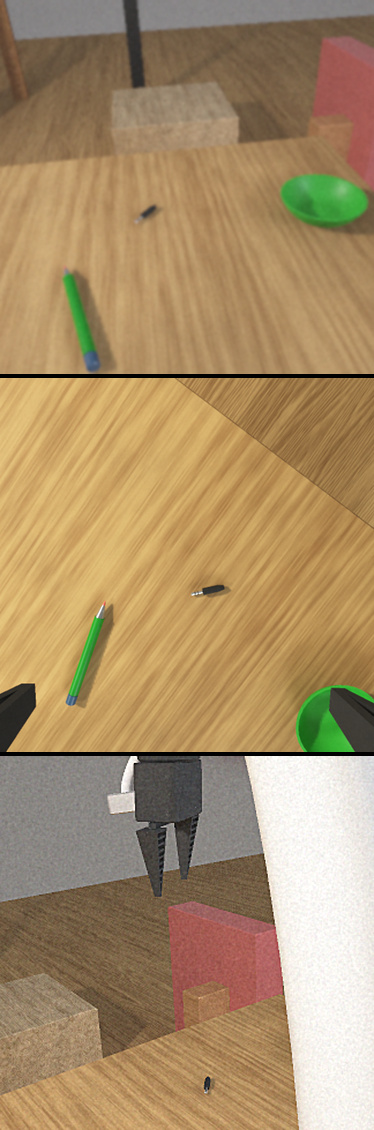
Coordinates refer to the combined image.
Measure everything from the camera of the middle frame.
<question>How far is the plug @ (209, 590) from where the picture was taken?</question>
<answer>37.4 cm</answer>
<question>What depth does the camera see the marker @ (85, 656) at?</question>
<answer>37.5 cm</answer>
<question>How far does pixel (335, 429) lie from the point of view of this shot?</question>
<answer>108.8 cm</answer>
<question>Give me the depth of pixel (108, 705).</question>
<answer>39.4 cm</answer>
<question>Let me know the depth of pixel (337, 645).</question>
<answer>39.2 cm</answer>
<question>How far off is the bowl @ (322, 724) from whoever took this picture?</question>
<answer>39.8 cm</answer>
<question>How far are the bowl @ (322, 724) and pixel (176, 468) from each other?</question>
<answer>35.5 cm</answer>
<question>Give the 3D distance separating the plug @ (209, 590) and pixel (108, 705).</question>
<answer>19.0 cm</answer>
